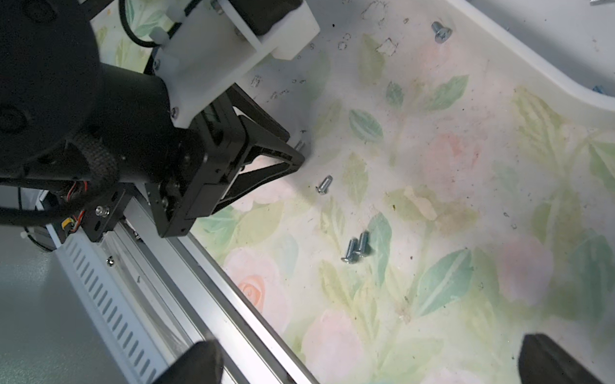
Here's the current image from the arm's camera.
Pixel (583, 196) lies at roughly 18.0 centimetres from the camera.
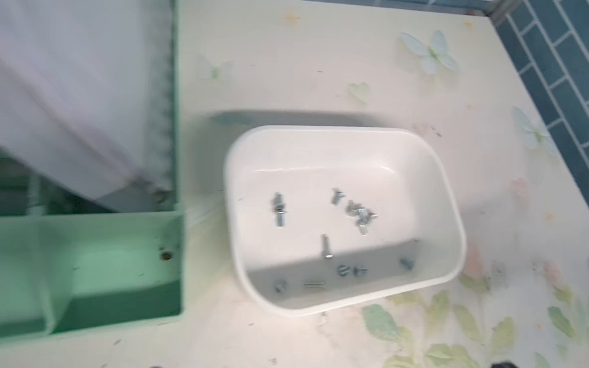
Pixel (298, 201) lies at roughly 37.1 centimetres from the camera.
